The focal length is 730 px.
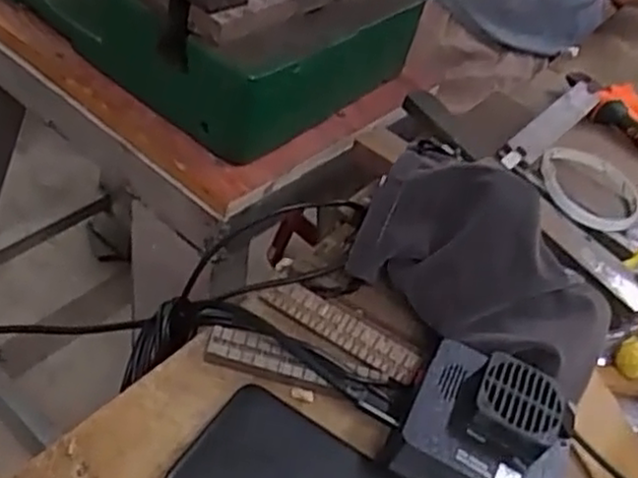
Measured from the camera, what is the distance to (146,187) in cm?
58.1

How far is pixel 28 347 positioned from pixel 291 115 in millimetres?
811

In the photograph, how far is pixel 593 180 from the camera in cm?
56.5

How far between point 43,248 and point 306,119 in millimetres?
908

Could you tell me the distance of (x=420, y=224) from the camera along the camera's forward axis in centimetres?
39.9

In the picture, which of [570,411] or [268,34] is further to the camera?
[268,34]

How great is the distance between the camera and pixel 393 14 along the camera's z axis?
591 mm

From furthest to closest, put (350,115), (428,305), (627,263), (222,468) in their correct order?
(350,115) > (627,263) > (428,305) > (222,468)

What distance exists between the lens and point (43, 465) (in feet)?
1.077

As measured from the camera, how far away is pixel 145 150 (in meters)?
0.563

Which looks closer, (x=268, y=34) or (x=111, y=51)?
(x=268, y=34)

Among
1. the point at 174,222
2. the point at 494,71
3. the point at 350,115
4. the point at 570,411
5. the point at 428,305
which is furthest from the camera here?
the point at 494,71

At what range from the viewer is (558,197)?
0.531m

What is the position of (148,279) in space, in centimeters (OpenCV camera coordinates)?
(-15.5, 3.7, 65.3)

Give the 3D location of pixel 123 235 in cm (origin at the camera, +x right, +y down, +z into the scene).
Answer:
(-37.3, -0.7, 137.6)

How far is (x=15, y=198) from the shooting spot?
1.372 metres

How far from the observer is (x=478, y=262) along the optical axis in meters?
0.386

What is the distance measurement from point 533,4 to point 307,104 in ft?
1.562

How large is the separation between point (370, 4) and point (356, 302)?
11.07 inches

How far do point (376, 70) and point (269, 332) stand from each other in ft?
1.072

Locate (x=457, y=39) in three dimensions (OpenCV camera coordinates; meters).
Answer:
(0.176, -0.254, 0.941)

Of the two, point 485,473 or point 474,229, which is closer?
point 485,473

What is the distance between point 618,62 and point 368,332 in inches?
19.40
